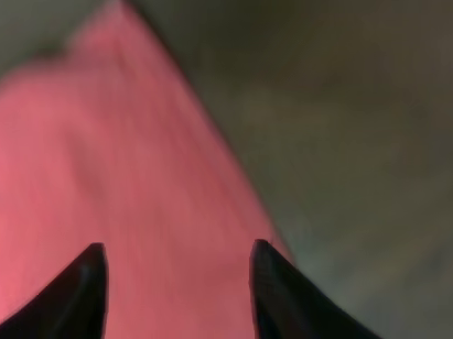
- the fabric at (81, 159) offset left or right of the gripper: 55 mm to the left.
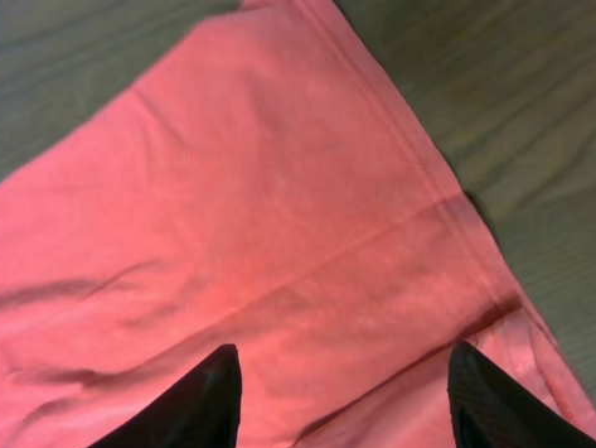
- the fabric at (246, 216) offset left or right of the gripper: 63 mm to the left.
